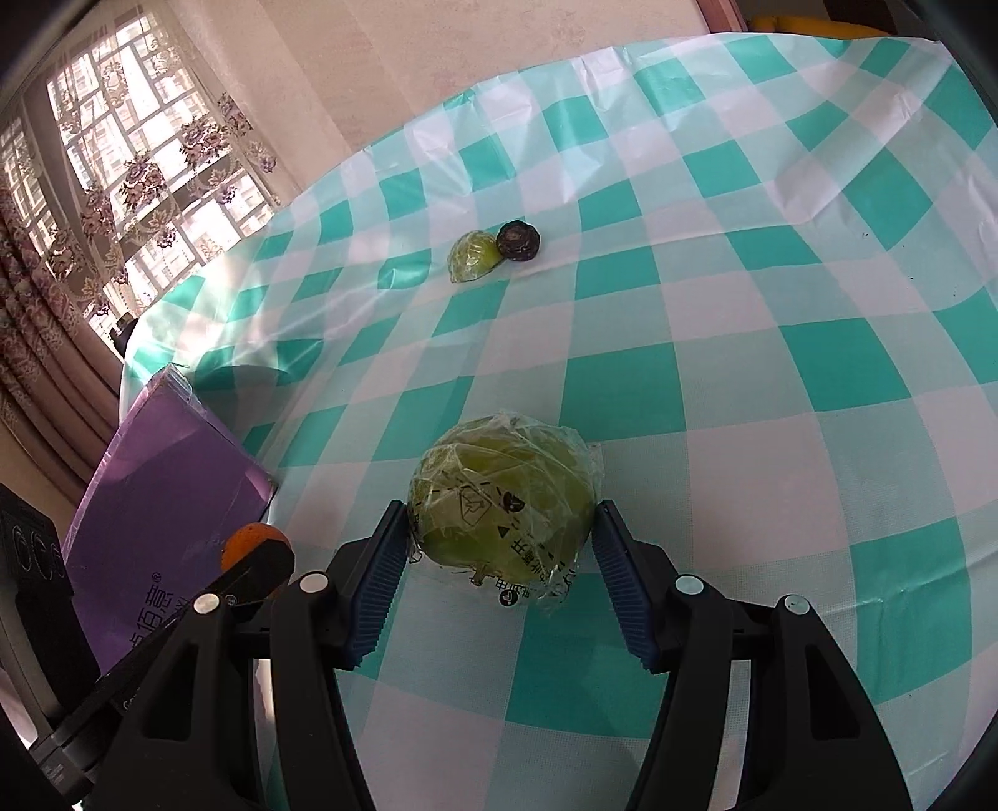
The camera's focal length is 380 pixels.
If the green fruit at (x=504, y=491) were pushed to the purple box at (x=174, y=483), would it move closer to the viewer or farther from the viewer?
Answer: farther
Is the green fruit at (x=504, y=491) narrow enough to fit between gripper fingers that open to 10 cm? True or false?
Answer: true
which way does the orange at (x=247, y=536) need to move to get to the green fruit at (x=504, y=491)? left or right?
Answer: right
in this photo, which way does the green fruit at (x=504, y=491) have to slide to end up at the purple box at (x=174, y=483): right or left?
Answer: left
